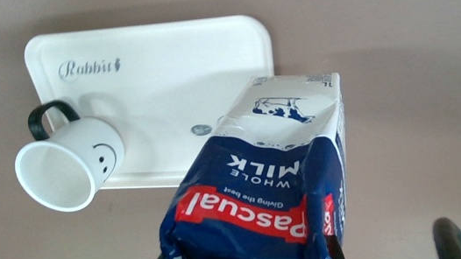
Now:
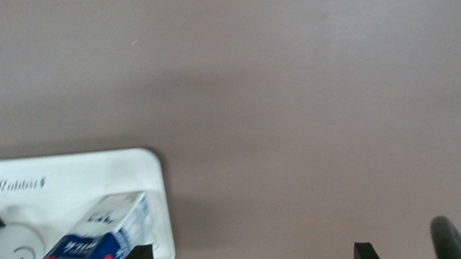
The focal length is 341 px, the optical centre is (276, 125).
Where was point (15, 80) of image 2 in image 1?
out of view
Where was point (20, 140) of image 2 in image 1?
[86, 5]
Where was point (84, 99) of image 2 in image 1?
out of view
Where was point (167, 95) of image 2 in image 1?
out of view
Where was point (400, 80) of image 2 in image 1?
out of view
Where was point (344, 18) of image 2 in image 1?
out of view
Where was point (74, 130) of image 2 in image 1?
out of view
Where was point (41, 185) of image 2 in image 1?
[116, 69]
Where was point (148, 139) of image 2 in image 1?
[256, 3]
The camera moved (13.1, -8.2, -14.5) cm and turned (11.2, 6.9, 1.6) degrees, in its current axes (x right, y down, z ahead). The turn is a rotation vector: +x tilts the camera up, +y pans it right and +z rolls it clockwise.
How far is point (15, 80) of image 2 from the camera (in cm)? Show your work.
Match in image 1: out of view, so can't triangulate
Depth ~ 51.0 cm
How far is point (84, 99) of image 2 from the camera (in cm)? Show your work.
Match in image 1: out of view, so can't triangulate
Depth ~ 51.9 cm
